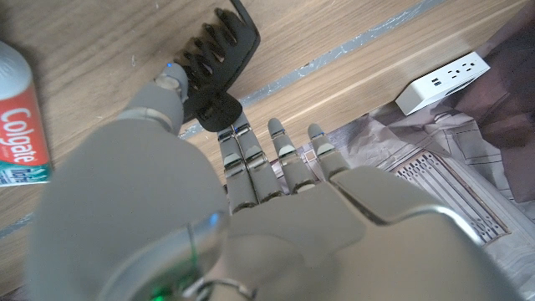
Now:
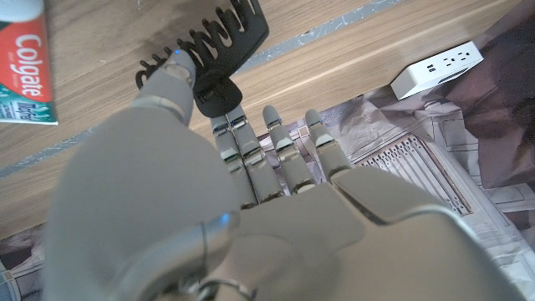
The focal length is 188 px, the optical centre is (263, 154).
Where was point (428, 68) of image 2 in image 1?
[433, 82]
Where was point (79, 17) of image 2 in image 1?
[73, 81]
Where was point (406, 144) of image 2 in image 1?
[422, 161]
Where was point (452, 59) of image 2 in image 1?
[457, 71]
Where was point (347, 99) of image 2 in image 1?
[352, 120]
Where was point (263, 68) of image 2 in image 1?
[264, 103]
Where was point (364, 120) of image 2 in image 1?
[373, 140]
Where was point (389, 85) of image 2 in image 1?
[394, 102]
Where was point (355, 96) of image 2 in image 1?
[360, 116]
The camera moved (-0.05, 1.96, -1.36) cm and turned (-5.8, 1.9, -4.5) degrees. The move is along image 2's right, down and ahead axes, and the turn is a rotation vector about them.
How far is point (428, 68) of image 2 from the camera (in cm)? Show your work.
Same point in image 1: (433, 82)
Lens distortion: small, but non-square pixels can throw off triangulation
Depth ≈ 39.6 cm
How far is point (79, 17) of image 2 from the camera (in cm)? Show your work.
Same point in image 1: (73, 81)
Lens distortion: small, but non-square pixels can throw off triangulation
Depth ≈ 13.5 cm
